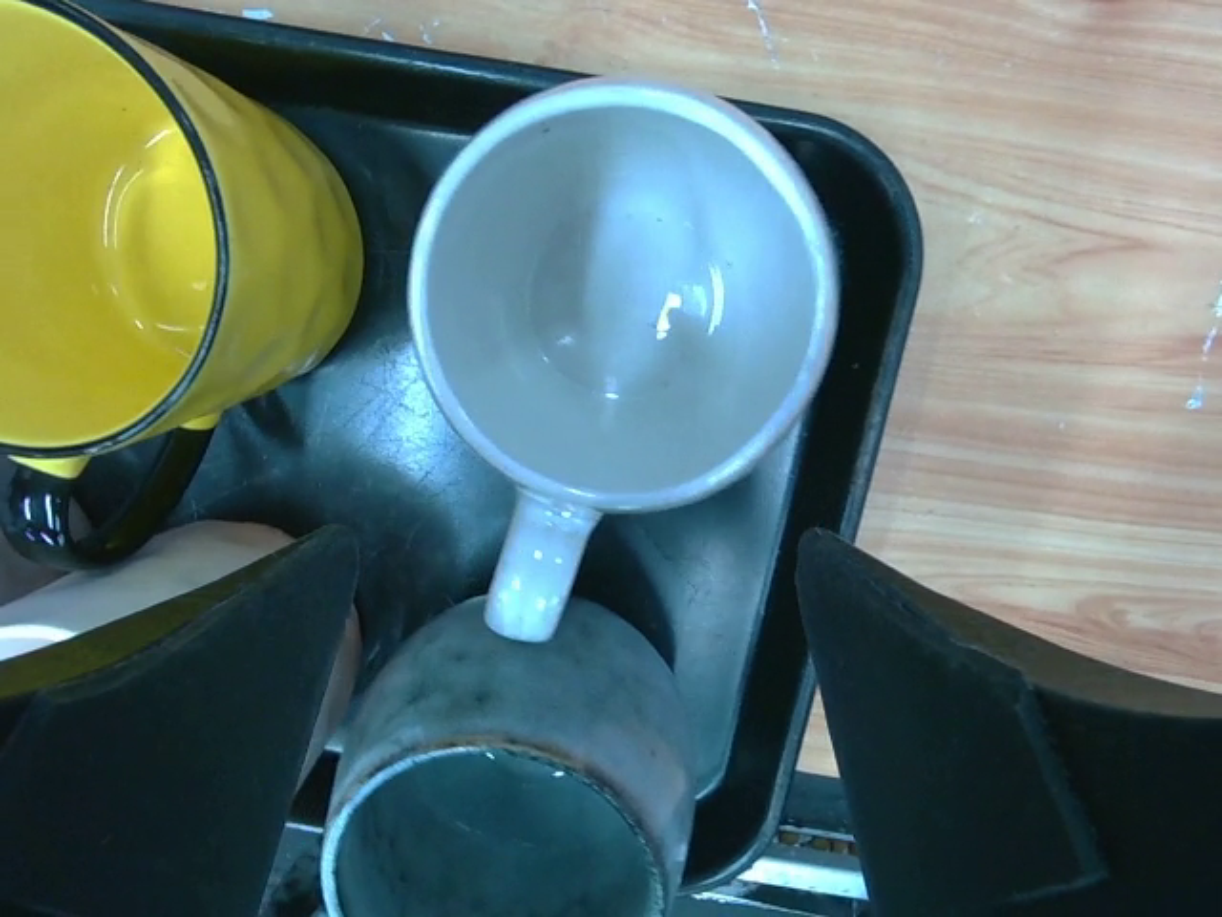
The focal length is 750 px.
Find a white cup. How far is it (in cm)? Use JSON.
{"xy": [625, 287], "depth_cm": 20.3}
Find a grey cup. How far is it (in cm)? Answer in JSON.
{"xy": [516, 778], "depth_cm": 22.3}
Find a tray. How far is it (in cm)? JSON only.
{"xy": [354, 447], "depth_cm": 23.6}
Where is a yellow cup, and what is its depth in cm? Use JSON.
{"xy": [180, 234], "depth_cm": 20.8}
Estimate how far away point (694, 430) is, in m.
0.163
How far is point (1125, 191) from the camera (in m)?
0.208
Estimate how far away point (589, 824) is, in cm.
21.5
